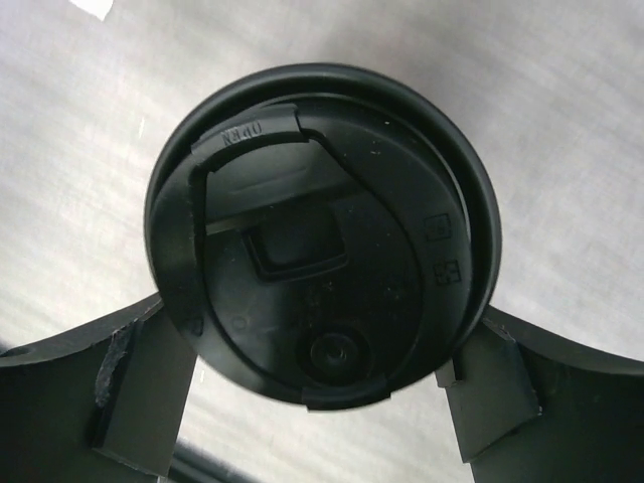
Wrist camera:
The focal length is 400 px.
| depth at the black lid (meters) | 0.085 |
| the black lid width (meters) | 0.080 |
